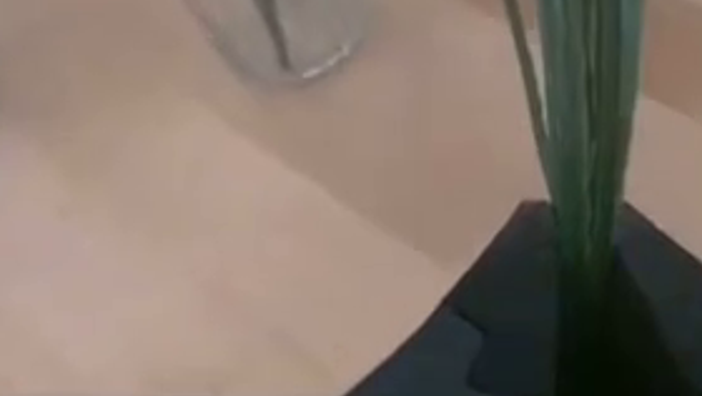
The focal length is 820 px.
Quick one: depth of point (344, 369)? Roughly is fine.
270 millimetres

What distance is point (472, 6) from the camera at? Roughly is fine.
321 millimetres

So is point (322, 327) further from the camera than 400 millimetres, would you say?
no

Compute the depth of point (254, 317) in camera coordinates. Roughly is fine.
287 millimetres

distance from camera to point (104, 384)? Roughly is fine.
291 millimetres

Report the depth value at point (377, 234). Roughly is fine.
288 millimetres

the depth at point (176, 294)? Roughly is fine.
298 millimetres

Estimate the real-world distance between point (322, 327) and point (104, 384). Roughly is fine.
74 millimetres

